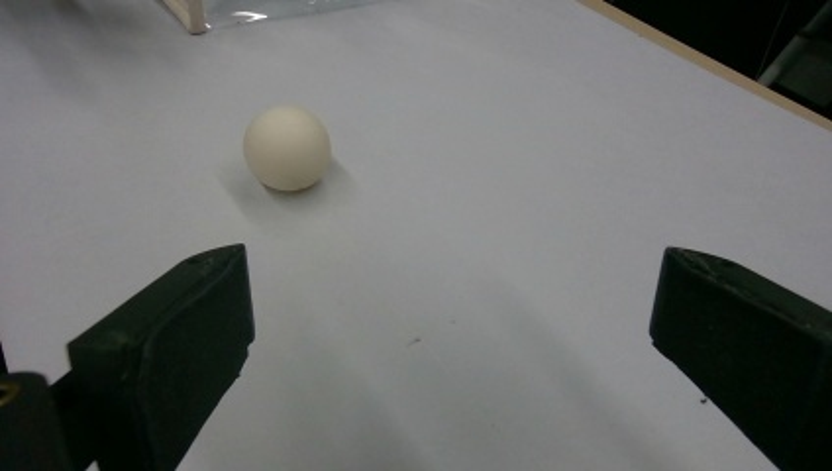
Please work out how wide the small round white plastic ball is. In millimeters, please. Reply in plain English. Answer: Best guess: 38 mm.
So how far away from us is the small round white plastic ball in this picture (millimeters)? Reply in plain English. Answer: I'd estimate 186 mm.
